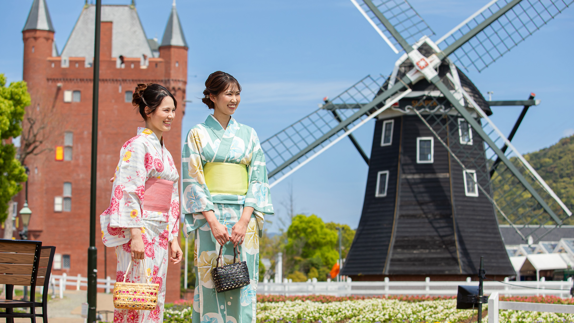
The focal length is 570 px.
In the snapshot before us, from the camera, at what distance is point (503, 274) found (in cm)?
1831

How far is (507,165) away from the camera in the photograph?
17.8 meters

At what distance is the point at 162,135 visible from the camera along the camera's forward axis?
4746 millimetres

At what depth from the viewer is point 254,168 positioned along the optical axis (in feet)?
14.2

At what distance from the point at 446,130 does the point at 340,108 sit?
3601mm

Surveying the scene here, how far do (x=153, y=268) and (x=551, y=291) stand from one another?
15.9m

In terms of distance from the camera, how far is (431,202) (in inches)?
730

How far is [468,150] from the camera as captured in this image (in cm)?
1894

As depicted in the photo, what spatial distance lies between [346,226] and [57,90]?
51097 millimetres

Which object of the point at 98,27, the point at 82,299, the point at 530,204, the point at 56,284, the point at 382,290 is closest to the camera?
the point at 98,27

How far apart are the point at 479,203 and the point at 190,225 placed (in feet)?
53.8

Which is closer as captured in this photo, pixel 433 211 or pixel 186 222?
pixel 186 222

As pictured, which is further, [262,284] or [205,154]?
[262,284]

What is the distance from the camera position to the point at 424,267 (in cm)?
1803

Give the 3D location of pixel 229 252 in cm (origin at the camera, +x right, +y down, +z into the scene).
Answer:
(-42, 65, 410)

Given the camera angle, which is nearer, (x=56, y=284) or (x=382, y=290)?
(x=382, y=290)

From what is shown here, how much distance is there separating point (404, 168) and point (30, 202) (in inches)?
942

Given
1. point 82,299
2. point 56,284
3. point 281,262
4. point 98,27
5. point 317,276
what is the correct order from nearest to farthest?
1. point 98,27
2. point 82,299
3. point 56,284
4. point 281,262
5. point 317,276

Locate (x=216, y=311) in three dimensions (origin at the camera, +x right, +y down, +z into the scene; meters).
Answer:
(-0.50, 1.08, 4.10)

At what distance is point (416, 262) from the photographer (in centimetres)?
1814

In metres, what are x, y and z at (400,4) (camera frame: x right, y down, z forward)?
(4.09, -5.65, 20.52)

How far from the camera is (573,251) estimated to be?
40.6 m

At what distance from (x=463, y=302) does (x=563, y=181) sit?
259 ft
